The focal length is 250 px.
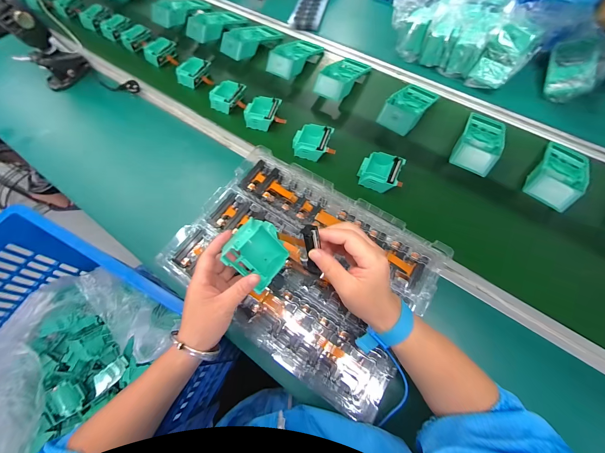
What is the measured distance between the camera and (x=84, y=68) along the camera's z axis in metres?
0.748

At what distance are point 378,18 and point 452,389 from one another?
127.8 centimetres

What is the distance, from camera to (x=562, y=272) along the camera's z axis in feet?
1.764

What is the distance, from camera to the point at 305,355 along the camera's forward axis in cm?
36.2

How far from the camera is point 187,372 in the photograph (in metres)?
0.298

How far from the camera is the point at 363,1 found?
1.012 metres

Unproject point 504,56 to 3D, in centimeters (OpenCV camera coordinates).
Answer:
(50.9, -43.1, 64.4)

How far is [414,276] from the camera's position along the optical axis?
0.401 m

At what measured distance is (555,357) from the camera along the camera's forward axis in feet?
1.289

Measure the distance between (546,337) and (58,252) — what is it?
96.7 centimetres

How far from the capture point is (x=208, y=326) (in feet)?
0.961

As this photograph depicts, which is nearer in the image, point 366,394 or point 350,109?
point 366,394

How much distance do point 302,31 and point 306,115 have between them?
0.336 metres

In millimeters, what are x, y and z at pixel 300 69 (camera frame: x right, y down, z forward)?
(-5, -437, 708)

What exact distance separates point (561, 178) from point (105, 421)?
2.874ft

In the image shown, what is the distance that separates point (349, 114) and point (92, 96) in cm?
72.3

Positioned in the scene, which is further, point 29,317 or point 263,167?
point 29,317

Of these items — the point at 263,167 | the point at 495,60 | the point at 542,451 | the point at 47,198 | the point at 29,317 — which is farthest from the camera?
the point at 47,198

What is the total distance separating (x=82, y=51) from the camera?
777mm

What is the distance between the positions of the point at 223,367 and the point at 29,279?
1.544 feet

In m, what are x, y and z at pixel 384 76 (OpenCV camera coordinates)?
(0.235, -0.433, 0.733)

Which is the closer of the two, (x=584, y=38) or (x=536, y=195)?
(x=536, y=195)

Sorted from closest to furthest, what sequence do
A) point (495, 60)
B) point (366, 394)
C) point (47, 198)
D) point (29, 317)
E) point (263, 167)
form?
1. point (366, 394)
2. point (263, 167)
3. point (29, 317)
4. point (495, 60)
5. point (47, 198)
